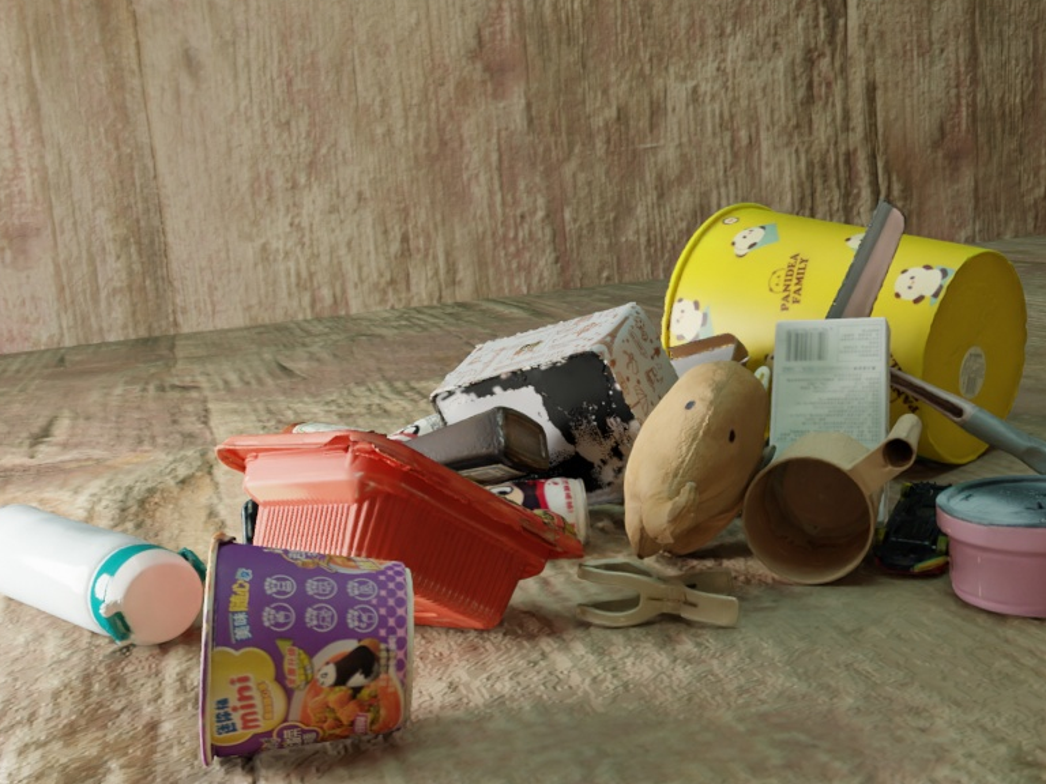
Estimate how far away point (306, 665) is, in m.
0.573
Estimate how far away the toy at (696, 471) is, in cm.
79.7
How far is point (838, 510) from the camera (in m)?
0.786
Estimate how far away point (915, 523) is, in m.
0.817
